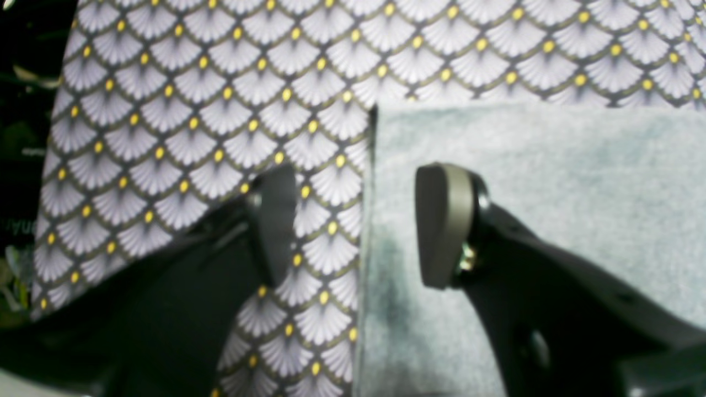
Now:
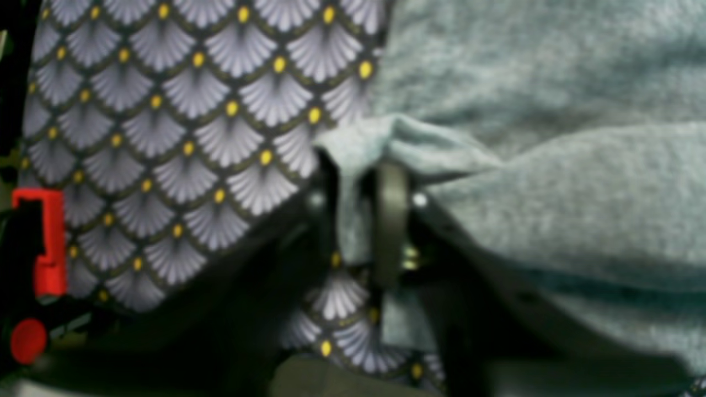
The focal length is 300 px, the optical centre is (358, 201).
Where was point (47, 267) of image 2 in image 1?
out of view
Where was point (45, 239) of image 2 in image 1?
out of view
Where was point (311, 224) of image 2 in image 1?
on the gripper
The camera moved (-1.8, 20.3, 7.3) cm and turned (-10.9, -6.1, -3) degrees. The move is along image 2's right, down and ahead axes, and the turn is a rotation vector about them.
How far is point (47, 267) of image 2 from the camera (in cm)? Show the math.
Match in image 1: out of view, so can't triangulate
Depth by eye ~ 15.5 cm
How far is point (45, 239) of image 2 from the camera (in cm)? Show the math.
Match in image 1: out of view, so can't triangulate
Depth by eye ~ 15.5 cm
